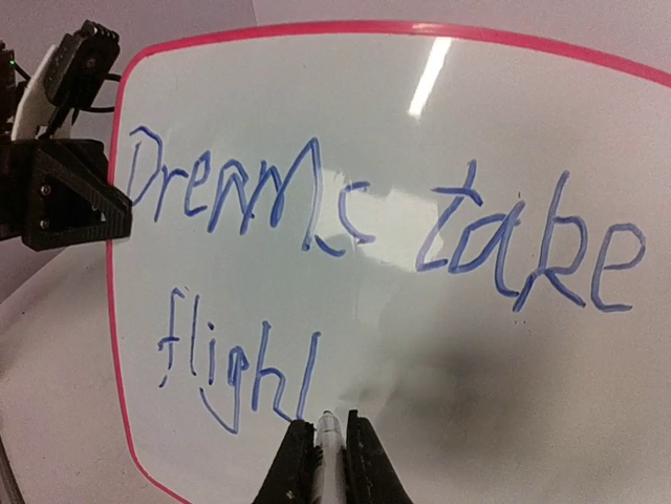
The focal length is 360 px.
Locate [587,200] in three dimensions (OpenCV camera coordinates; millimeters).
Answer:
(90, -18, 102)

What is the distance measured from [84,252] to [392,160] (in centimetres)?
54.2

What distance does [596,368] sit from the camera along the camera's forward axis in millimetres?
106

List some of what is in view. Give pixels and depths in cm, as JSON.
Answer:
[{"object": "marker", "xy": [329, 446], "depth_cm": 8.1}]

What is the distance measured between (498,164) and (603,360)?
0.084 metres

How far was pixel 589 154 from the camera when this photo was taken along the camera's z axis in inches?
3.91

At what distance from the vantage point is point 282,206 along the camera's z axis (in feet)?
0.473

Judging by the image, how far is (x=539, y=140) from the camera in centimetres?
10.6

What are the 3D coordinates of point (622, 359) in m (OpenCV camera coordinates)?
(0.112, 0.041, 0.101)

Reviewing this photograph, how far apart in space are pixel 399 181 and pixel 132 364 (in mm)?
192

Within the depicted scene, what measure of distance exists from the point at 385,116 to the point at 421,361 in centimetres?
9.3

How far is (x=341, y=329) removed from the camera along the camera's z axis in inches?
5.58

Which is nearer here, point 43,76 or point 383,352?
point 383,352

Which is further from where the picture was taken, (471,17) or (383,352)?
(471,17)

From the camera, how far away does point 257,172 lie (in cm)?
14.6

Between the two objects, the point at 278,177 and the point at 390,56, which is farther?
the point at 278,177

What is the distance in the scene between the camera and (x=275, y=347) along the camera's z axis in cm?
15.5

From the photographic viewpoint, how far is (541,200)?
0.108 m
